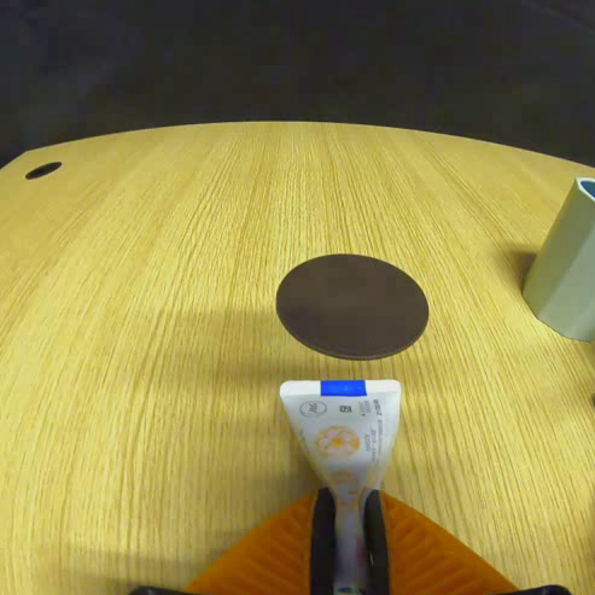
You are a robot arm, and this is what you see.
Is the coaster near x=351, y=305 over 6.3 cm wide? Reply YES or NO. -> YES
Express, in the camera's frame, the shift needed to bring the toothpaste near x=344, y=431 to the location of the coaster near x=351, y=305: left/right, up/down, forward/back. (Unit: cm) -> right 0 cm; up 6 cm; forward 9 cm
